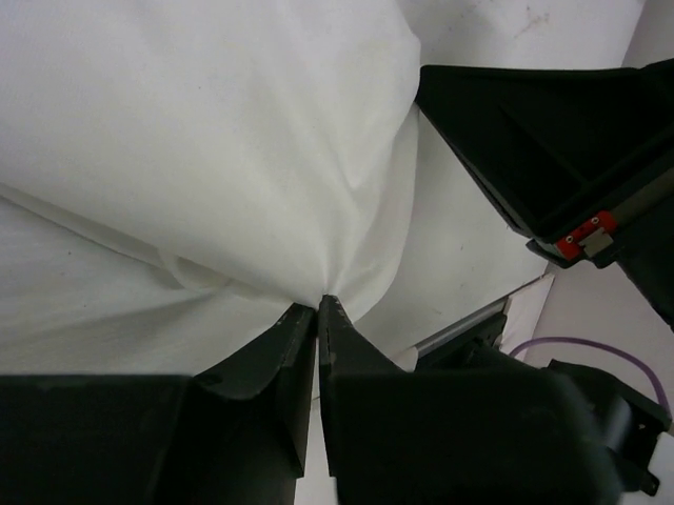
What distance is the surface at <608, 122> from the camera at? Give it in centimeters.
14.6 cm
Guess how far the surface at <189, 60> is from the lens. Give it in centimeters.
10.8 cm
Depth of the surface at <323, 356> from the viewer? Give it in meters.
0.089 m
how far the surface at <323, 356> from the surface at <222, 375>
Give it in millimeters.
22 mm
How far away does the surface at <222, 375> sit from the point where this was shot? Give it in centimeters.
7.6 cm
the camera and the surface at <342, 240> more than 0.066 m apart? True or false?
true
